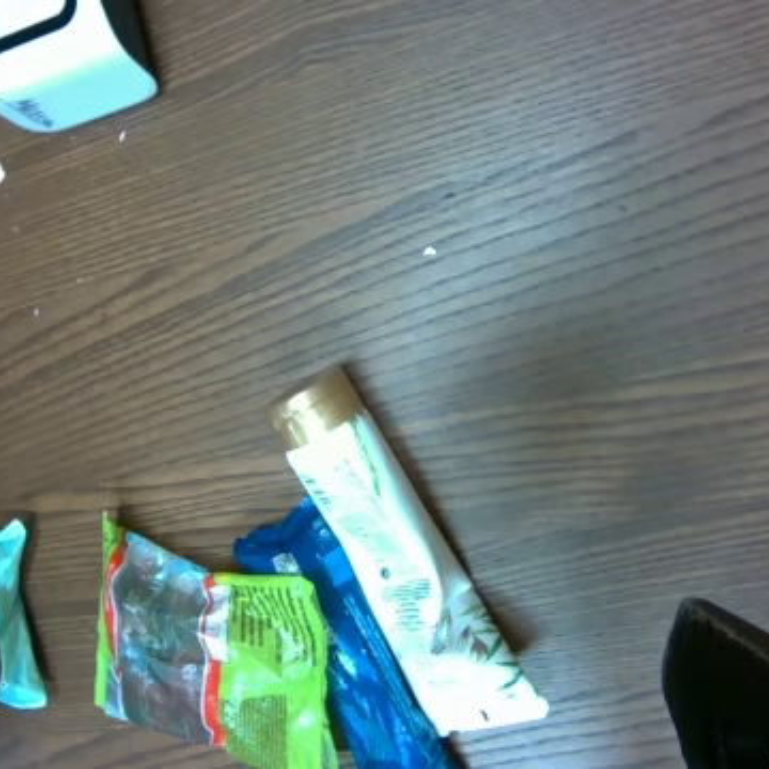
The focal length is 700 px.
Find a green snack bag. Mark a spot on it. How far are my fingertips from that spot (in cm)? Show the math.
Where the fingertips would meet: pixel (325, 635), depth ≈ 9.5 cm
Green snack bag: pixel (212, 648), depth ≈ 38.1 cm
Ahead = object depth - fingertip depth = 38.1 - 9.5 = 28.6 cm
Right of the fingertips ≈ -6.3 cm
Down from the fingertips ≈ 11.3 cm
Distance = √(ahead² + right² + down²) = √(28.6² + (-6.3)² + 11.3²) = 31.4 cm
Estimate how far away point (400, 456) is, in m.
0.385
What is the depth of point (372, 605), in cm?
36.6
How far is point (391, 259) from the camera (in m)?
0.375
